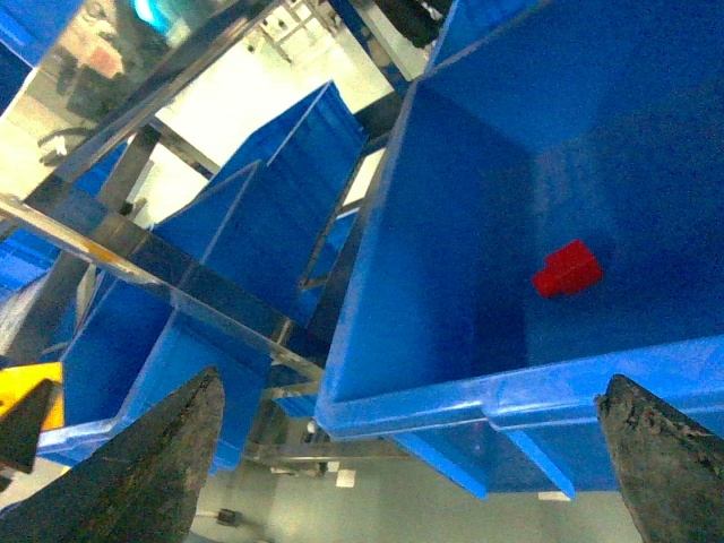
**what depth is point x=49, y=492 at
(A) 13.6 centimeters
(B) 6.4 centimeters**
(B) 6.4 centimeters

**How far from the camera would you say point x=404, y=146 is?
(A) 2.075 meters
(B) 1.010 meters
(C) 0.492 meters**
(C) 0.492 meters

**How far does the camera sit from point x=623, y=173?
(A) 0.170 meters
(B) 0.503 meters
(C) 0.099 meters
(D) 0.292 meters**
(B) 0.503 meters

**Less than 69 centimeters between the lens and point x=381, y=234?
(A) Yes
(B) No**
(A) Yes

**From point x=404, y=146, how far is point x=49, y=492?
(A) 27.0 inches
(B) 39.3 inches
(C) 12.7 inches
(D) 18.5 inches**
(D) 18.5 inches

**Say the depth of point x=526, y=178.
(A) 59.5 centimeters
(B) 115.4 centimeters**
(A) 59.5 centimeters

